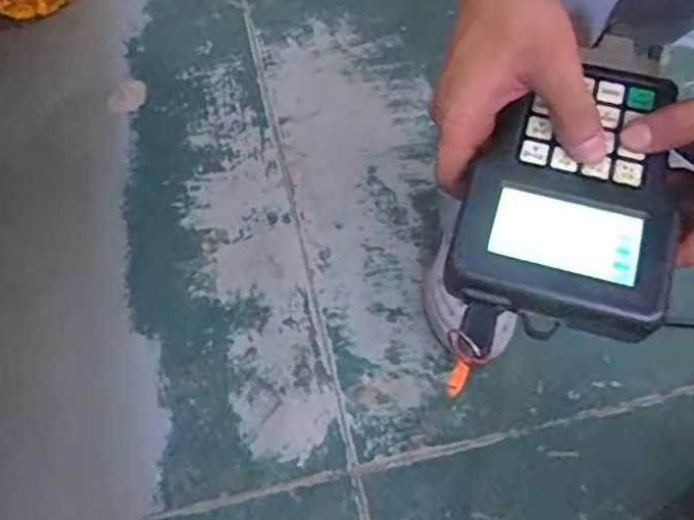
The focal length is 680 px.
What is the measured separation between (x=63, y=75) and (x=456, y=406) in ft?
2.559

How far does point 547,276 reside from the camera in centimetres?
33.6

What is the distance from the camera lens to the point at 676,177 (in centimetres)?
39.6

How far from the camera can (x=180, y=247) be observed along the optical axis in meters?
0.952

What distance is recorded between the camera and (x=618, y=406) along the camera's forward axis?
856 mm

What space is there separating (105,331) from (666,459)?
0.724 meters

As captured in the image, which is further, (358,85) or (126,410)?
(358,85)

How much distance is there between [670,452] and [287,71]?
0.777 m

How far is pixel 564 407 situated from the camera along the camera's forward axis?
856 mm

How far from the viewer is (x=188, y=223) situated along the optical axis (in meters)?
0.967

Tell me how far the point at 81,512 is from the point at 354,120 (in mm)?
657

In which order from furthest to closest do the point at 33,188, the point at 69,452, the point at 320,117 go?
the point at 320,117 → the point at 33,188 → the point at 69,452

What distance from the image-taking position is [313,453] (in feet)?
2.713

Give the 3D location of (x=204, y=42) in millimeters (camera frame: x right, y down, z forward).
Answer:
(-235, -359, 1117)

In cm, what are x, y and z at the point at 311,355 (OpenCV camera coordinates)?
(-4.6, 12.5, 88.2)

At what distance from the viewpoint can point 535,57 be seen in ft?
1.105

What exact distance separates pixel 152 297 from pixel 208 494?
0.888ft

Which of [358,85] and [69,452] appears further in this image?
[358,85]

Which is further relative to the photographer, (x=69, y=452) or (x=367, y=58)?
(x=367, y=58)

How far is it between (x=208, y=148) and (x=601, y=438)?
68.4 cm

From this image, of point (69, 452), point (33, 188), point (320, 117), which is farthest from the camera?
point (320, 117)

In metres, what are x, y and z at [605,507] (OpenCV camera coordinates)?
(0.308, 0.295, 0.804)

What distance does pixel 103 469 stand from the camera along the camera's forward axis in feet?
2.643
